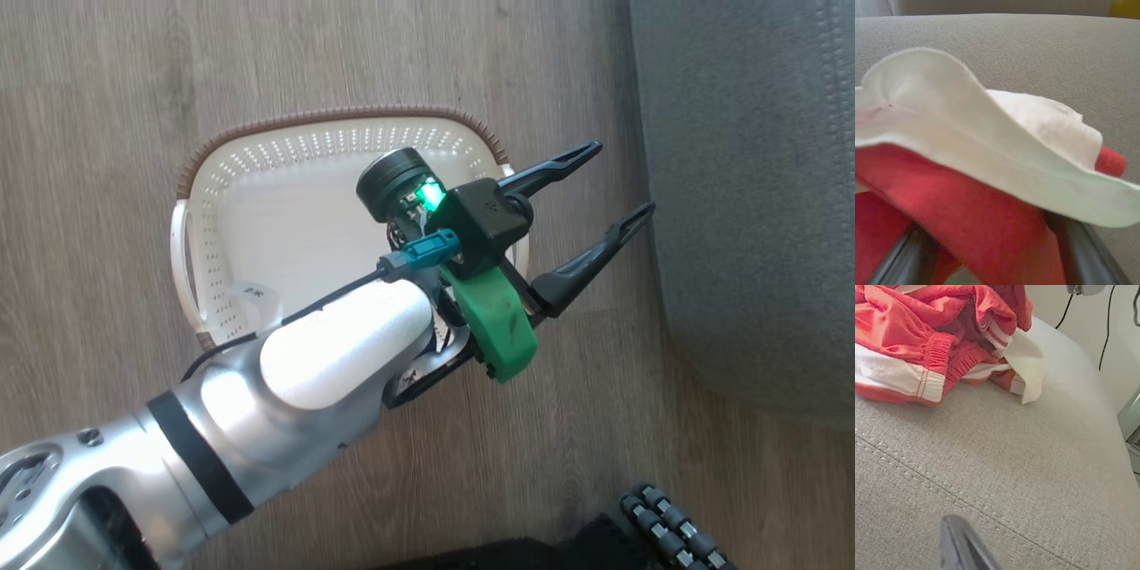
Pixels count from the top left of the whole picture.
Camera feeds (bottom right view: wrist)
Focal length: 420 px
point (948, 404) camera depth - 0.343 m
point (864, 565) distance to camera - 0.278 m
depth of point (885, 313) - 0.298 m
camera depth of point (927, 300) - 0.343 m
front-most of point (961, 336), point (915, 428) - point (915, 428)
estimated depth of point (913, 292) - 0.347 m
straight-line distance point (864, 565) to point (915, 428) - 0.107 m
